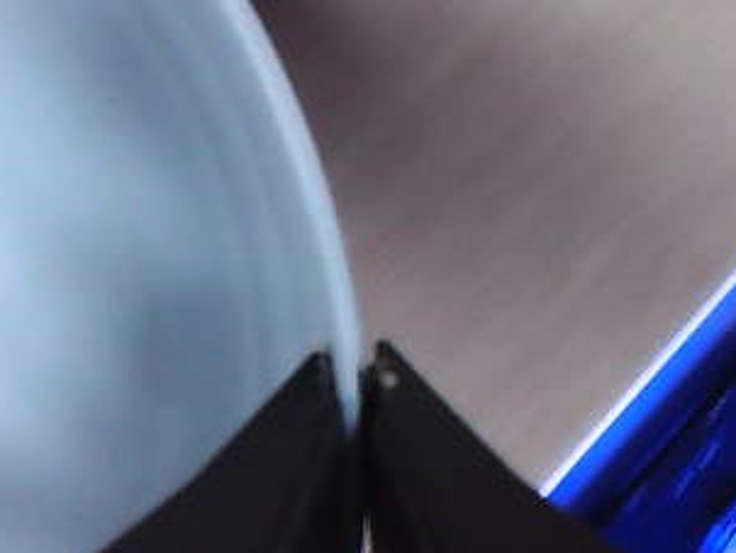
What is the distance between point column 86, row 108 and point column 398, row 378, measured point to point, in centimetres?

6.9 centimetres.

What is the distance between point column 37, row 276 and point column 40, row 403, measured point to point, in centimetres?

2.1 centimetres.

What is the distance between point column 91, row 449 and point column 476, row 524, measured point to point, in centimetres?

10.1 centimetres.

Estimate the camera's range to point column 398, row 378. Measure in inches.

4.7 inches.

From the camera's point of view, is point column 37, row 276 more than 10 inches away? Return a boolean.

False

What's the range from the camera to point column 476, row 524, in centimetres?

9.1 centimetres.

